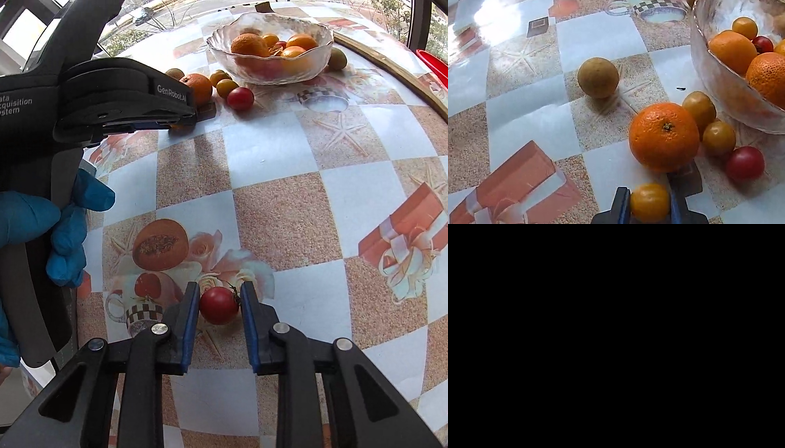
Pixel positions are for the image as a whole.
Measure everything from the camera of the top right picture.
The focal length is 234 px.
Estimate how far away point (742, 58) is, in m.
0.138
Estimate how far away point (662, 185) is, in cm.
13.6
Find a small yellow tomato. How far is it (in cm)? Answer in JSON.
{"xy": [649, 202], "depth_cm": 11.2}
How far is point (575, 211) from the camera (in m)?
0.126
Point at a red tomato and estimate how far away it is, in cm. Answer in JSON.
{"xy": [745, 164], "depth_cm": 12.6}
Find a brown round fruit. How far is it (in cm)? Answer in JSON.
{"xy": [598, 77], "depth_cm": 13.8}
